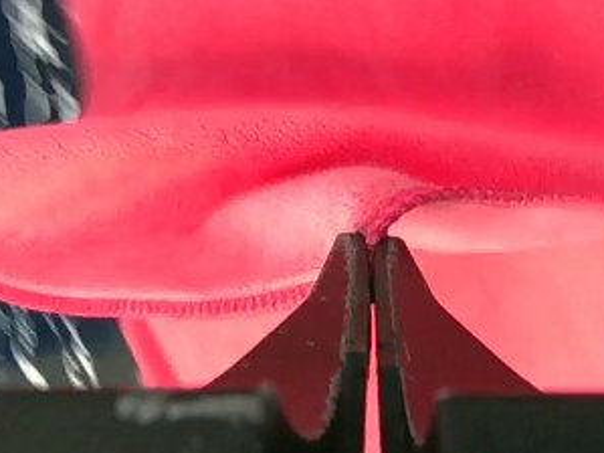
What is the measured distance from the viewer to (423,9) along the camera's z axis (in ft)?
0.925

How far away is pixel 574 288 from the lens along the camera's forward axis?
274mm

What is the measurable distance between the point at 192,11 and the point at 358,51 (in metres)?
0.092

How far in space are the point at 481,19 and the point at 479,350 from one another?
20.2 centimetres

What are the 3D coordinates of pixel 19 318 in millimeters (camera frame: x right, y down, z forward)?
(-178, 57, 529)

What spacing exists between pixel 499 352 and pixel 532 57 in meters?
0.111

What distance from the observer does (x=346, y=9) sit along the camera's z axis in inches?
11.91

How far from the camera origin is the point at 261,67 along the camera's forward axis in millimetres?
338

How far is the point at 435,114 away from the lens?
11.43 inches

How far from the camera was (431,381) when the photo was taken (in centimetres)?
8.3

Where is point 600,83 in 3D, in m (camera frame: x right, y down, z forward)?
(0.099, -0.047, 0.250)

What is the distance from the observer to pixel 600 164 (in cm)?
25.2

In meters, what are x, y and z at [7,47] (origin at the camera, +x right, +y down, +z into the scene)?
(-0.166, -0.102, 0.456)

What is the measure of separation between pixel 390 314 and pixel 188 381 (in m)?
0.338

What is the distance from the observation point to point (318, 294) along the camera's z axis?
0.377ft

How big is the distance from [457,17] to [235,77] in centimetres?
11.3

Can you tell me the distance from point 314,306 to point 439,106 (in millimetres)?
195

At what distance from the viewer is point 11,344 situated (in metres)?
0.544
